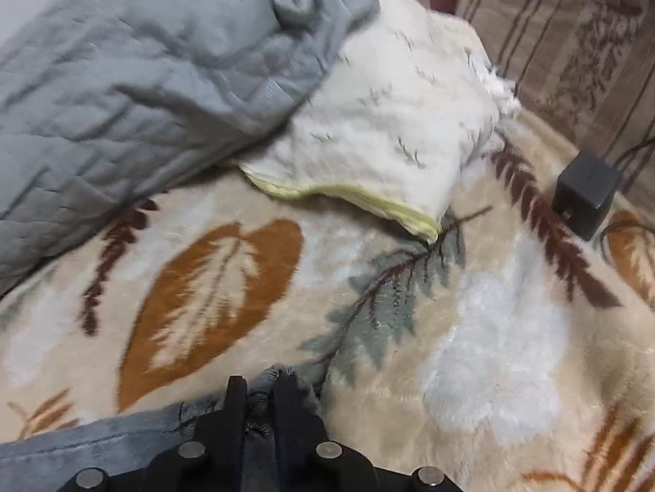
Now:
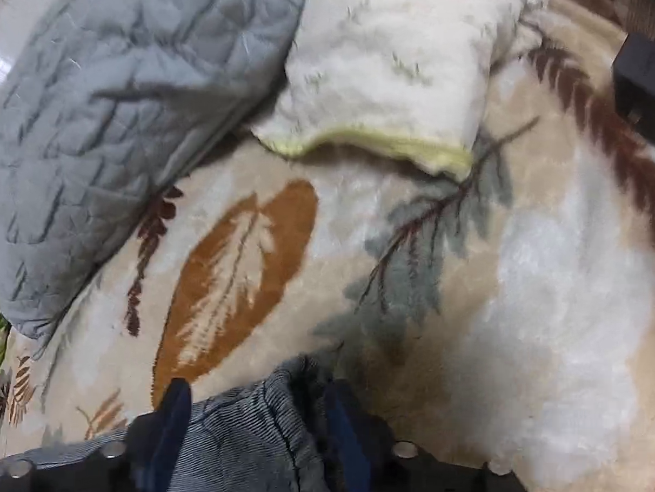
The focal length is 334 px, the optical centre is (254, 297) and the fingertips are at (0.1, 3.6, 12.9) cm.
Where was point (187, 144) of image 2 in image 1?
[179, 162]
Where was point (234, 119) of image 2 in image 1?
[227, 151]
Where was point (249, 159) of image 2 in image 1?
[233, 191]
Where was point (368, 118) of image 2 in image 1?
[367, 182]
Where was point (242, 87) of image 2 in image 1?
[252, 126]
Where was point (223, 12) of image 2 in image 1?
[265, 55]
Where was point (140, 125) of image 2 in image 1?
[147, 131]
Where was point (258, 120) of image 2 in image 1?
[247, 158]
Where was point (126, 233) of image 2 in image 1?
[88, 233]
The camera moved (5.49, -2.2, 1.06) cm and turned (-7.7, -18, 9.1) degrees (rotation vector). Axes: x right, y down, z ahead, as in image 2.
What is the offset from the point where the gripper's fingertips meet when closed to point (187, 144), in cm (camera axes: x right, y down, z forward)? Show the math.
In image 1: (179, 162)
Lens distortion: large, but it has little effect on this depth
With the camera's turn undone = (179, 162) rotated by (7.7, 18, -9.1) degrees = (259, 118)
Parallax in x = 259 - 187 = 72 px
Pixels from centre = 259 - 254 = 5 px
Depth = (focal length * move right - pixels from centre * move ahead) / parallax = (334 * 5.49 - 5 * 1.06) / 72 = (1833.66 - 5.3) / 72 = 1828.36 / 72 = 25.4 cm
Right of the camera ≈ -5.6 cm
Down from the camera ≈ -12.9 cm
Offset = (right, down, depth) - fingertips = (-5.6, -12.9, 25.4) - (0.1, 3.6, 12.9) = (-5.7, -16.5, 12.5) cm
Would the fingertips close on that exact spot? no
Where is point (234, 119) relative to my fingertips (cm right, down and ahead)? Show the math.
In image 1: (227, 151)
Lens distortion: large, but it has little effect on this depth
With the camera's turn undone = (227, 151) rotated by (7.7, 18, -9.1) degrees = (306, 89)
Parallax in x = 306 - 234 = 72 px
Pixels from centre = 306 - 254 = 52 px
Depth = (focal length * move right - pixels from centre * move ahead) / parallax = (334 * 5.49 - 52 * 1.06) / 72 = (1833.66 - 55.12) / 72 = 1778.54 / 72 = 24.7 cm
Right of the camera ≈ -1.7 cm
Down from the camera ≈ -14.8 cm
Offset = (right, down, depth) - fingertips = (-1.7, -14.8, 24.7) - (0.1, 3.6, 12.9) = (-1.8, -18.4, 11.8) cm
Would the fingertips close on that exact spot? no
